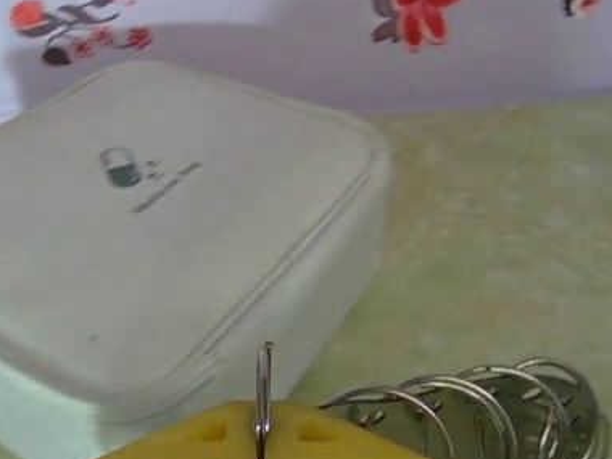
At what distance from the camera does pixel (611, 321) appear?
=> ~16.1 inches
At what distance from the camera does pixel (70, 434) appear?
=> ~10.0 inches
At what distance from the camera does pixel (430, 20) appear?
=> ~22.9 inches
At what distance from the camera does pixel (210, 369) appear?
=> ~10.1 inches
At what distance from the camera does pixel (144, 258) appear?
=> ~11.7 inches
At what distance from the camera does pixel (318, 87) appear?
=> ~23.7 inches
